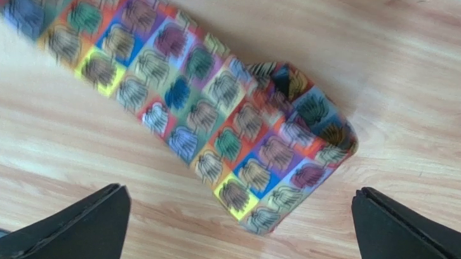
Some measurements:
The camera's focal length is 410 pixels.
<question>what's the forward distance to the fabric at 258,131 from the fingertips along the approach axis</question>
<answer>7.5 centimetres in the pointing direction.</answer>
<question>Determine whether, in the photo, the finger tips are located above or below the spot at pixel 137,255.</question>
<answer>In the photo, the finger tips are above the spot at pixel 137,255.</answer>
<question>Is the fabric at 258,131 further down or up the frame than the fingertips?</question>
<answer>The fabric at 258,131 is further up in the frame.</answer>
